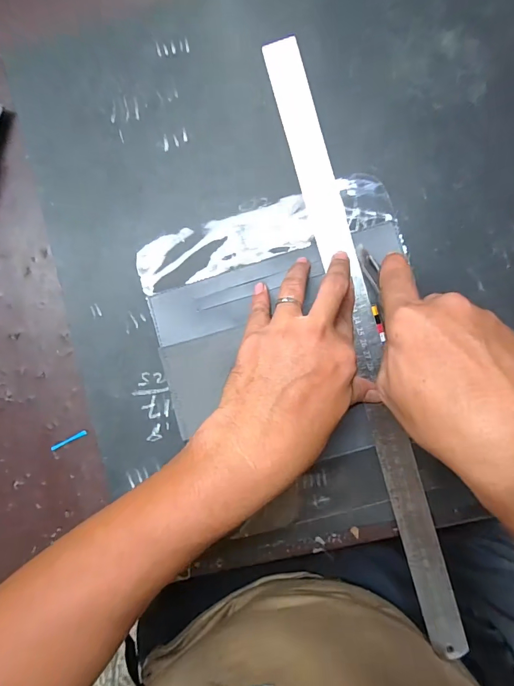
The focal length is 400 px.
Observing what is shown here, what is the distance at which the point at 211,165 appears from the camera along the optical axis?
0.34 m

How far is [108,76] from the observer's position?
35.0 centimetres

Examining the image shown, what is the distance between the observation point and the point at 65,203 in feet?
1.15

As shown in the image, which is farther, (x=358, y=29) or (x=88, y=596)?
(x=358, y=29)

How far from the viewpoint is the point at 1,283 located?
35.8cm

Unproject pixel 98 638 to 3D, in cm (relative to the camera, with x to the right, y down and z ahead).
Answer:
(-9.3, 17.2, 23.3)

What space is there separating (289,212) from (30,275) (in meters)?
0.24

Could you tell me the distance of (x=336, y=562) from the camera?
0.43m

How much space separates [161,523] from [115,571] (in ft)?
0.13

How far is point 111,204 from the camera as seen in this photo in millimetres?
348

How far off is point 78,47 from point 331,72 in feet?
0.74

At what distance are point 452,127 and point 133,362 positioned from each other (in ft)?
1.08

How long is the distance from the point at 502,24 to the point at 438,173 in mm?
125

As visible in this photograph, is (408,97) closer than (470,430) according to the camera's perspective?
No

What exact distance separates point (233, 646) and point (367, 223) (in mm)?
360

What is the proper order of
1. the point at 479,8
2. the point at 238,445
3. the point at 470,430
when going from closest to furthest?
1. the point at 470,430
2. the point at 238,445
3. the point at 479,8

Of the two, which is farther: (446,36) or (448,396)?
(446,36)

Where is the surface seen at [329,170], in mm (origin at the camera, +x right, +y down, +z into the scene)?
(60, -144, 333)

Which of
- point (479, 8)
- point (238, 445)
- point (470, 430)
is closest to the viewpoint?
point (470, 430)

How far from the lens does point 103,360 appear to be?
353 mm

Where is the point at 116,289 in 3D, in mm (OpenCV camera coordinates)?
(-124, -47, 351)

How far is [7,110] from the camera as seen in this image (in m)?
0.35

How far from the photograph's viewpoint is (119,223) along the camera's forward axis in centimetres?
34.8
